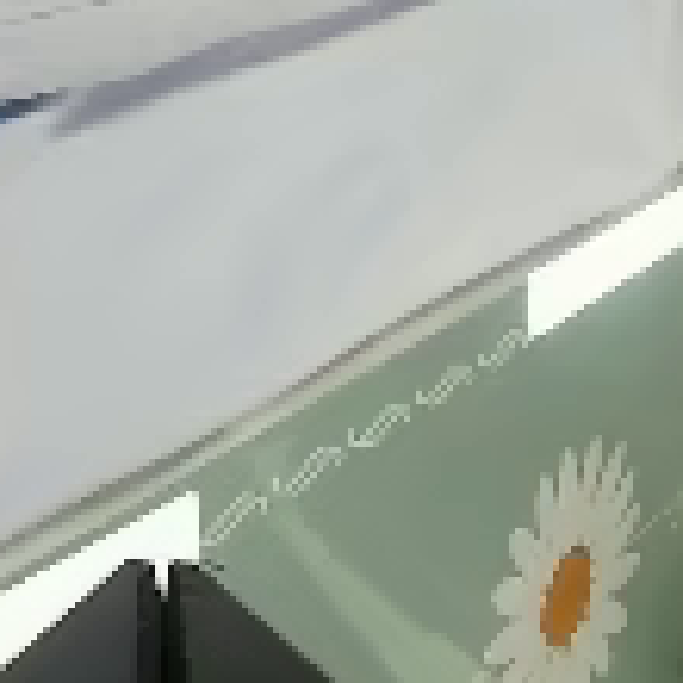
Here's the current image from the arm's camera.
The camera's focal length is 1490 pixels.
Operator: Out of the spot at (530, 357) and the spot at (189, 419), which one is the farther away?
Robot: Probably the spot at (530, 357).
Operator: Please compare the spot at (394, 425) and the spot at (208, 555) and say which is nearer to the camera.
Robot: Should be the spot at (208, 555).
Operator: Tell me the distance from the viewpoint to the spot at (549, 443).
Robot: It's roughly 52.7 cm from the lens.
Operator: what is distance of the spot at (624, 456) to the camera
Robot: Its depth is about 58.2 cm.
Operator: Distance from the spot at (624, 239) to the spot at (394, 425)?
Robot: Around 15.2 cm, point to point.
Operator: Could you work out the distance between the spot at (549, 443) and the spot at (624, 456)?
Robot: I get 6.6 cm.
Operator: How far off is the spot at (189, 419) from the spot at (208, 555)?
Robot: I get 4.4 cm.
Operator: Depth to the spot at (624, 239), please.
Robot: 54.9 cm from the camera.
